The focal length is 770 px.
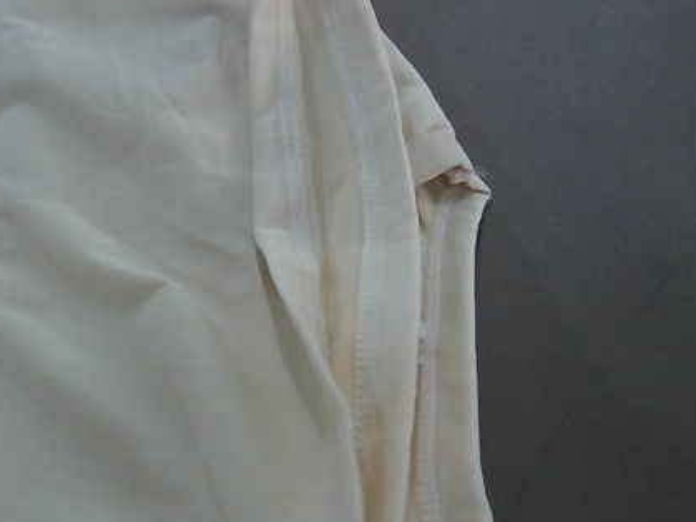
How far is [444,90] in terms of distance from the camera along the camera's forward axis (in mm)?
310

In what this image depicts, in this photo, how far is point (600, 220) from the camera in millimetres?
274

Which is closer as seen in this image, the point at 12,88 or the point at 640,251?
the point at 640,251

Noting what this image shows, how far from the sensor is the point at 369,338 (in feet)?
0.803

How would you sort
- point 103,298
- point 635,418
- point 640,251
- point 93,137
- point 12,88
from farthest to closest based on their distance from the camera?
point 12,88 → point 93,137 → point 103,298 → point 640,251 → point 635,418

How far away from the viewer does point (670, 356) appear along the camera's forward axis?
0.250 meters

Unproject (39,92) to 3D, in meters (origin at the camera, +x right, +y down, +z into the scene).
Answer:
(-0.135, -0.074, 0.330)

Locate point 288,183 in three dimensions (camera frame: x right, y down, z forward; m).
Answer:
(-0.022, -0.028, 0.276)

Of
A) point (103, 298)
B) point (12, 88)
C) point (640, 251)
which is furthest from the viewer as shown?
point (12, 88)

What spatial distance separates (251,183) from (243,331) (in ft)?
0.188

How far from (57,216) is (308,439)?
0.144m

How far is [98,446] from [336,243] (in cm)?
11.2

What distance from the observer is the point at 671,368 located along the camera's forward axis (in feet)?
0.814

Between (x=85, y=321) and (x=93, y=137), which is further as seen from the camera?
(x=93, y=137)

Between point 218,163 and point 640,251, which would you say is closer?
point 640,251

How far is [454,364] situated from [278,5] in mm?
161

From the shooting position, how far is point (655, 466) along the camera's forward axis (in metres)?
0.237

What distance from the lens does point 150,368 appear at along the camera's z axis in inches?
10.64

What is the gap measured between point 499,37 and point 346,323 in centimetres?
14.1

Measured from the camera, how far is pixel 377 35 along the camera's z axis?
0.294 m

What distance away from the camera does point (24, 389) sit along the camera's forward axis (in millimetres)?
284

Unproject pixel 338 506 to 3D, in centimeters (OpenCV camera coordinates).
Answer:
(-0.3, 7.2, 22.5)
